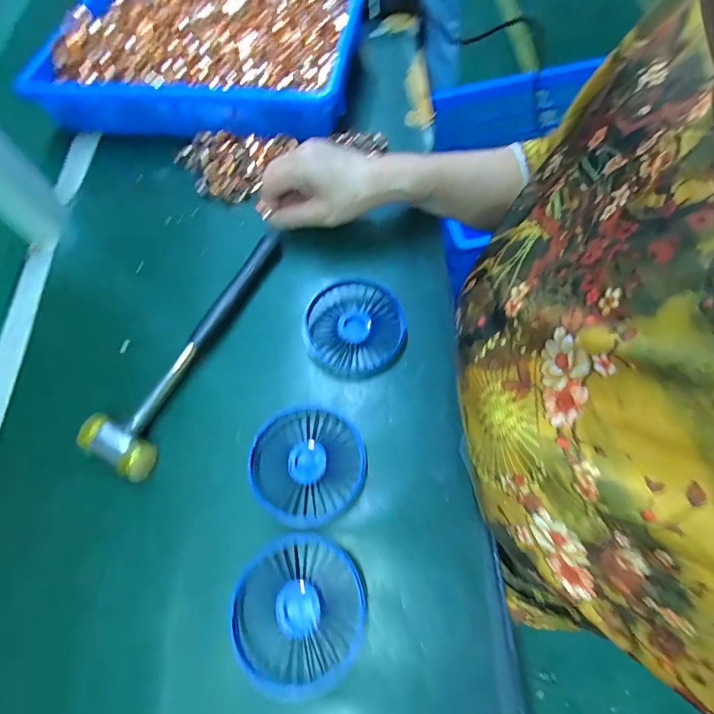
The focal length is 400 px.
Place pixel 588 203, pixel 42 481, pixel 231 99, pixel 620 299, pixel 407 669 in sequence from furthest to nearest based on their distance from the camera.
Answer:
pixel 231 99 > pixel 42 481 > pixel 407 669 > pixel 588 203 > pixel 620 299

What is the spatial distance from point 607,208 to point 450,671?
0.293 m

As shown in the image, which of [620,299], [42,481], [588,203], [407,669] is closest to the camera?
[620,299]

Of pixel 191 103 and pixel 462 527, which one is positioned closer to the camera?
pixel 462 527

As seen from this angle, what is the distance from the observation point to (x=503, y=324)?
250mm

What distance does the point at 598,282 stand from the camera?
19.6 centimetres

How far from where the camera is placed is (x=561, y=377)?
21.0 centimetres

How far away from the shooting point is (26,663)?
278 millimetres

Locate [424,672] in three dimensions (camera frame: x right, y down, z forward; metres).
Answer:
(0.043, 0.203, 0.256)

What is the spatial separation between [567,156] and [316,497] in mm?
288

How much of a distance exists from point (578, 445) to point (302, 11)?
0.576 meters

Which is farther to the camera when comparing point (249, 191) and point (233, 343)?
point (249, 191)

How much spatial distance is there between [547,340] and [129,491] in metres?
0.326

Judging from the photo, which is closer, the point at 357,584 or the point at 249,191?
the point at 357,584

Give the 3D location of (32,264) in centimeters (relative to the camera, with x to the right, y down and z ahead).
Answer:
(-33.4, -9.5, 40.8)

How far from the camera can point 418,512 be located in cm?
29.3

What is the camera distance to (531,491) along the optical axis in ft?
0.716

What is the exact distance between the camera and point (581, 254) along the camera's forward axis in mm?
212

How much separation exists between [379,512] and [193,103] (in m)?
0.441

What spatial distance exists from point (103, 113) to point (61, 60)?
84 mm

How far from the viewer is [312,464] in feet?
1.016

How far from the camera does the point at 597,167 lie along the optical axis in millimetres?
217

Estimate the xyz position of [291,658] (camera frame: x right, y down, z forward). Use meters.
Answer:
(-0.042, 0.193, 0.255)
